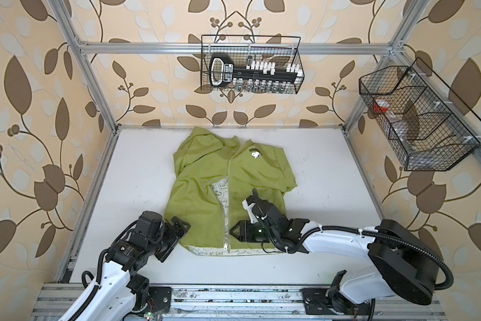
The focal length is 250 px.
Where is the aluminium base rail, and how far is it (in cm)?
(197, 303), 76.6 cm
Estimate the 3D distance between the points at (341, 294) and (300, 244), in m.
0.179
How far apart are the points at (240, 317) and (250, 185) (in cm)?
45.4
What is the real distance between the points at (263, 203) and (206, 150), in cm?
41.3
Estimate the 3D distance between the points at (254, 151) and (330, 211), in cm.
37.8
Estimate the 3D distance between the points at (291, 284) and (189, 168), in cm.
54.3
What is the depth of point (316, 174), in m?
1.056
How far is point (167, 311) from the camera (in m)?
0.738
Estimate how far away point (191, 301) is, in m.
0.767
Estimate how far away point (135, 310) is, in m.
0.723
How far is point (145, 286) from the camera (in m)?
0.672
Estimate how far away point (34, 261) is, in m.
0.749
